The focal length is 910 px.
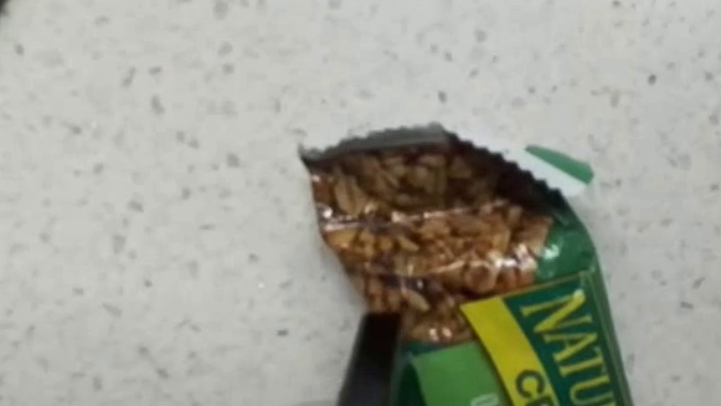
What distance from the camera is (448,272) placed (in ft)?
0.54

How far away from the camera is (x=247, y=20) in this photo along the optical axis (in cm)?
19.0

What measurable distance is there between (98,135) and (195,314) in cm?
4.1

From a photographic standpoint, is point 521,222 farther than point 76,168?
No

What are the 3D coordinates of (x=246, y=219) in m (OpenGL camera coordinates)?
(-0.023, -0.003, -0.190)

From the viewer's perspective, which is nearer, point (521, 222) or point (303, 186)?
point (521, 222)

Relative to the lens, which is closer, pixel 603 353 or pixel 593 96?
pixel 603 353

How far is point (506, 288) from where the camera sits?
0.16 m

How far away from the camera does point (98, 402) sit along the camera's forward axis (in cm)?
19.4

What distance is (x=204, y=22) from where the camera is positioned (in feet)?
0.63

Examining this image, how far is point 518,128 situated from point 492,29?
2.1 centimetres

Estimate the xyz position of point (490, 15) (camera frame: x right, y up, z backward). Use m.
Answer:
(0.027, 0.038, -0.184)

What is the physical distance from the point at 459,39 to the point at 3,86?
93 mm

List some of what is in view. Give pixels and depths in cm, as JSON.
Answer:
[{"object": "packet", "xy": [532, 364], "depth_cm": 16.1}]

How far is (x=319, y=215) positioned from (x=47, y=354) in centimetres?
6.6

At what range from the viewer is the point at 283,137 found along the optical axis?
189 millimetres

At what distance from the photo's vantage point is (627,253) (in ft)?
0.59

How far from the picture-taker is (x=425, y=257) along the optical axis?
167 mm
